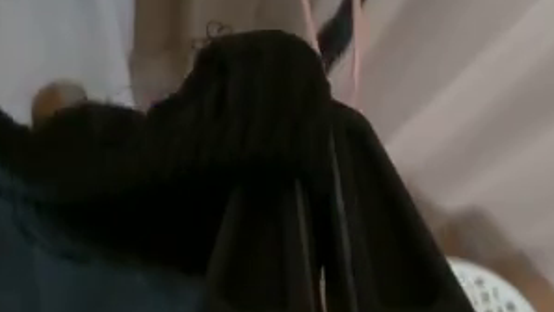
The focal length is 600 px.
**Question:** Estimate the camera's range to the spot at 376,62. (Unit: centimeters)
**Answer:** Around 96.7 cm

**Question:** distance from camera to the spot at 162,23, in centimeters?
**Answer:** Around 97.2 cm

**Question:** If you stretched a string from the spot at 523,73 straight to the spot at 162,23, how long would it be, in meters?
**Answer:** Around 0.553 m

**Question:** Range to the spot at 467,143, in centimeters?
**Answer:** Around 105.1 cm

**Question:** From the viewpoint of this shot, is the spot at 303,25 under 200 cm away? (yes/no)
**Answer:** Yes

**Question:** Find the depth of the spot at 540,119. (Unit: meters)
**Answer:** Around 0.882 m

